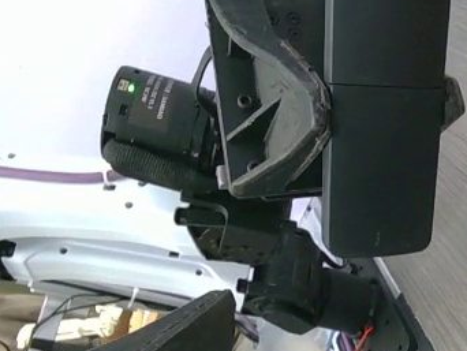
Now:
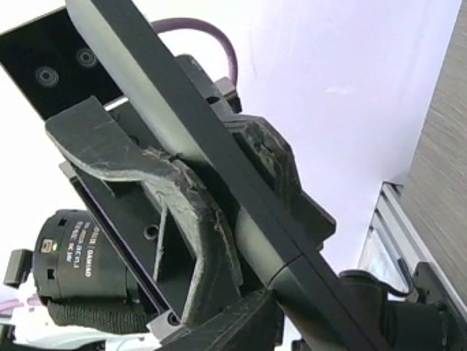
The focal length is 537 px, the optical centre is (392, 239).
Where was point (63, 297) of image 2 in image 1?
moved
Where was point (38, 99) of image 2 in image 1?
moved
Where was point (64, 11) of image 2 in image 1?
out of view
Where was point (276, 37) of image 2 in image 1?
hidden
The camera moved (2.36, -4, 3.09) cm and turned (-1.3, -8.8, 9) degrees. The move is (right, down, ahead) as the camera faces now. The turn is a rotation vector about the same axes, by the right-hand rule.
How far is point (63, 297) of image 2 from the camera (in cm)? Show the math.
Match in image 1: it moved, so can't triangulate
Depth ~ 28.0 cm
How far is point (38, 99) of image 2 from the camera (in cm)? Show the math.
Match in image 1: it moved, so can't triangulate
Depth ~ 22.1 cm
